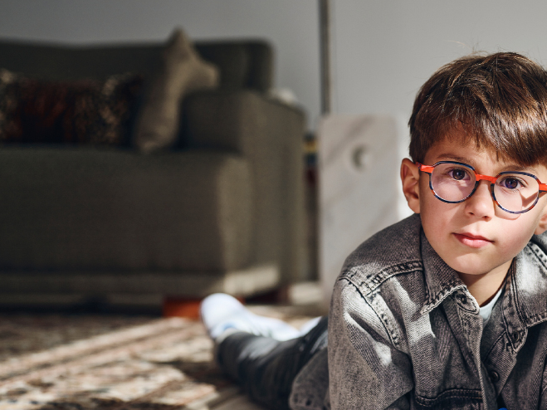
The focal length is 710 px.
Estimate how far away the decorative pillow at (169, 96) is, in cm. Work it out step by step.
Edge pixels: (187, 34), (136, 149)
True size: about 36.7 cm
Apparent size = sqrt((187 - 136)^2 + (149 - 34)^2) = 126 px
Depth = focal length * true size / apparent size = 710 * 36.7 / 126 = 206.8 cm
